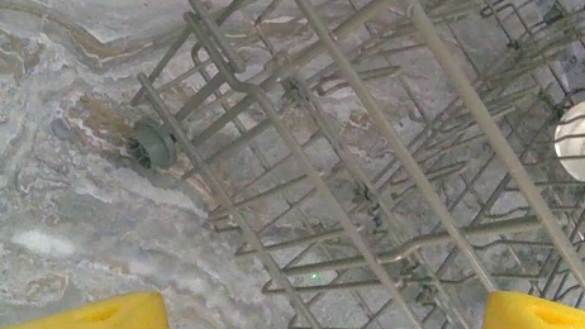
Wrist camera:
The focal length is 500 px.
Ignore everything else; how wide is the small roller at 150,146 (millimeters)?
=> 34 mm
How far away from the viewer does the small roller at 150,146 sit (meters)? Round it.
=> 0.31 m
